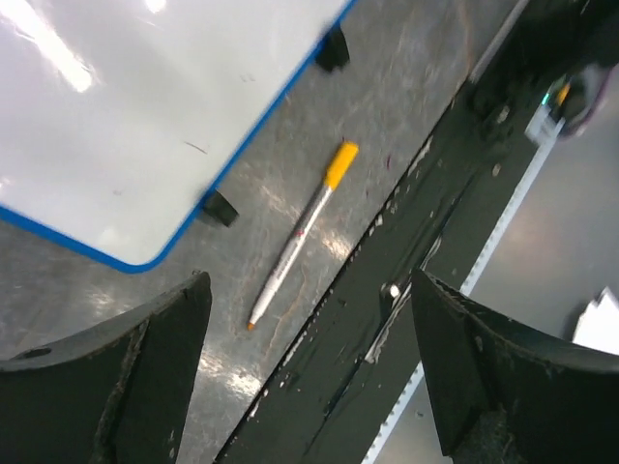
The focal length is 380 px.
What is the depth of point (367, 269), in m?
0.330
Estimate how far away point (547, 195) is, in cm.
41.2
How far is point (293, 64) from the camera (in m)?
0.269
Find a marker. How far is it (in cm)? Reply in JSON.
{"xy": [349, 149], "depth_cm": 30.9}
